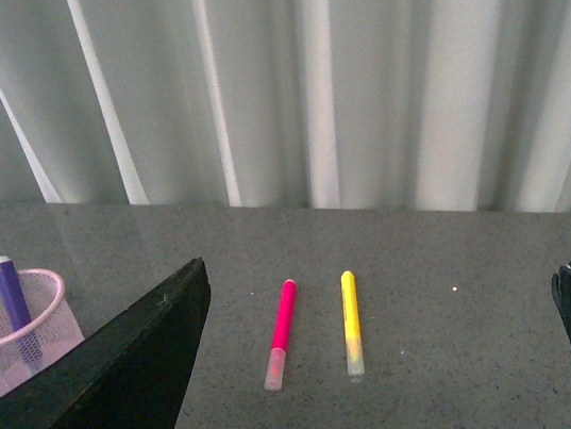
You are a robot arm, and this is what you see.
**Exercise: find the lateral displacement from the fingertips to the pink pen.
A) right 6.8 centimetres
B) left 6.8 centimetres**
B) left 6.8 centimetres

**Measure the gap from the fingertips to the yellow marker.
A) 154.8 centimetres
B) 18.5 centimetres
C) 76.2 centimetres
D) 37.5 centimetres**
D) 37.5 centimetres

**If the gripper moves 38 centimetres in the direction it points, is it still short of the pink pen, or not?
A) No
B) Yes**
A) No

